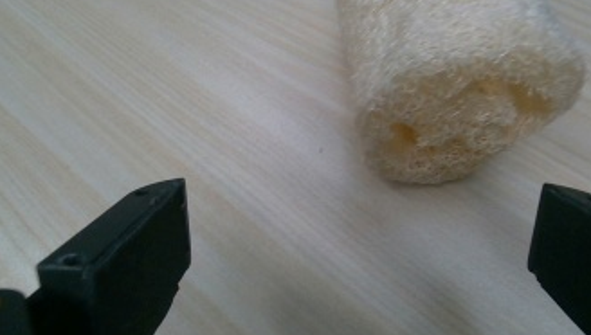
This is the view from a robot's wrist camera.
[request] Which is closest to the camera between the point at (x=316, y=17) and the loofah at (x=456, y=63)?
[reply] loofah at (x=456, y=63)
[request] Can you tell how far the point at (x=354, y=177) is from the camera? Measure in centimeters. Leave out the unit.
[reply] 14.0
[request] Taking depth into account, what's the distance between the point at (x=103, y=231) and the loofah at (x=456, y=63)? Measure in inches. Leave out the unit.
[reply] 3.2
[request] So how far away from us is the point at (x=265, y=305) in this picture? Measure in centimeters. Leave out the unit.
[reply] 12.2
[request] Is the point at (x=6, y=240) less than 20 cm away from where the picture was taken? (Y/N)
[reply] Y
